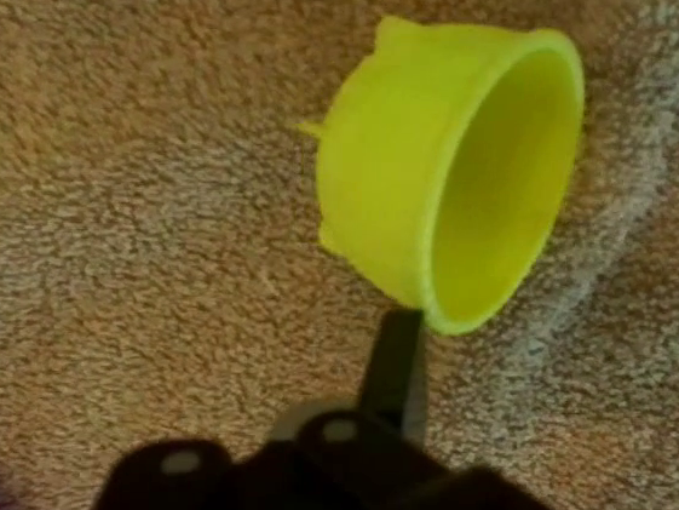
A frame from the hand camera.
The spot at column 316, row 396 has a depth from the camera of 23.2 cm.
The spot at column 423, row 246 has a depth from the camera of 14.8 cm.
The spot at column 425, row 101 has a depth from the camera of 15.0 cm.
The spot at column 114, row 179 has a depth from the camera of 21.7 cm.
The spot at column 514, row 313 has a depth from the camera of 21.2 cm.
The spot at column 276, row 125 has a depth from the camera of 20.3 cm.
